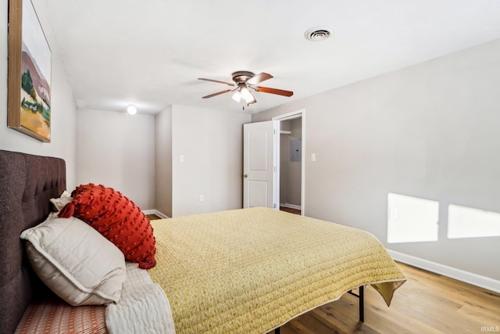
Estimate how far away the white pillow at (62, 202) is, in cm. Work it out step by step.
Endpoints: (52, 205), (71, 194)
Real size: about 11.0 cm
Size in the image = sqrt((71 - 52)^2 + (205 - 194)^2) = 22 px
Focal length: about 250 px
Distance = focal length * real size / size in the image = 250 * 11.0 / 22 = 125.0 cm
